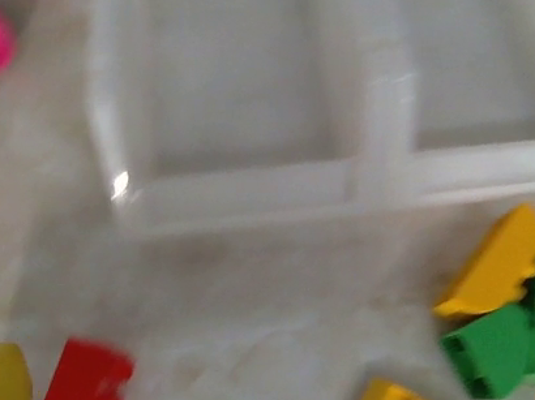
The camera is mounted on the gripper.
If the fingers spread to 23 millimetres, is the green lego located at column 489, row 348 too wide for them? Return a boolean. True
which way would the green lego located at column 489, row 348 have to go, left or right, to be in the middle of the frame horizontally? left
